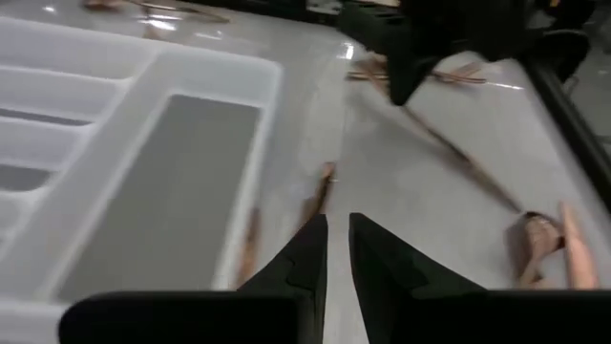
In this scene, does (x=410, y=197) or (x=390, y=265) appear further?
(x=410, y=197)

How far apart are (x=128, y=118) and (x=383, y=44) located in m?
0.212

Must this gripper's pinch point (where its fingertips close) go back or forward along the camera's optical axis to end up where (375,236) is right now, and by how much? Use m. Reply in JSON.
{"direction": "back", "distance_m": 0.022}

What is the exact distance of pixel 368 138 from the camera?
0.319 m

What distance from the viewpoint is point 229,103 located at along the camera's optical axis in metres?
0.322

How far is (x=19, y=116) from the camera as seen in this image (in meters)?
0.274

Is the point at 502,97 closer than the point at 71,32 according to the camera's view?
No

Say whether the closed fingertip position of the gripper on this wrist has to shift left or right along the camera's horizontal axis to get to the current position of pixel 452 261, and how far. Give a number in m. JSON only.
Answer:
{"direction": "right", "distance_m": 0.102}

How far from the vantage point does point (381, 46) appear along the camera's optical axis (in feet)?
0.725

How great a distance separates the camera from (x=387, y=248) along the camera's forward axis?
79 mm

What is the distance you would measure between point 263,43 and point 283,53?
0.035 metres

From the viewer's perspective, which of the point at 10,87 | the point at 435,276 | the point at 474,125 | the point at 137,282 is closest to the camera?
the point at 435,276

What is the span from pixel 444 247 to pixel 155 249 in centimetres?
21.8

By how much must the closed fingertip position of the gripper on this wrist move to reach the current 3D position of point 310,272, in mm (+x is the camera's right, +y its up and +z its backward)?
(-10, -3, 43)

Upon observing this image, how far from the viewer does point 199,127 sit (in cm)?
29.5

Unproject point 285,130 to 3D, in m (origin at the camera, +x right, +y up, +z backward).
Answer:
(-0.021, 0.044, -0.312)

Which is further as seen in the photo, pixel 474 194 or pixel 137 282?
pixel 474 194

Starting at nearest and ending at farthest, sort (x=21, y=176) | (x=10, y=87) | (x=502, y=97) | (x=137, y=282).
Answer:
(x=137, y=282)
(x=21, y=176)
(x=10, y=87)
(x=502, y=97)

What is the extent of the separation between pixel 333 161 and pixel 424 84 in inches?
7.61

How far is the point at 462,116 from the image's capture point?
0.362 metres

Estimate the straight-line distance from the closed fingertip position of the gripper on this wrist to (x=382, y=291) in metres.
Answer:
0.039

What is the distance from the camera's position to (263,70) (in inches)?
11.69

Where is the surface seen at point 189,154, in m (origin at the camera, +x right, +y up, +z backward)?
(-0.103, 0.018, -0.273)

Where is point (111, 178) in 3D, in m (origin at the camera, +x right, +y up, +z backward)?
(-0.153, -0.003, -0.241)

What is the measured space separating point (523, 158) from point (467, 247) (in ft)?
0.486

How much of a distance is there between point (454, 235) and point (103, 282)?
0.260 metres

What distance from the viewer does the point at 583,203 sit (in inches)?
11.62
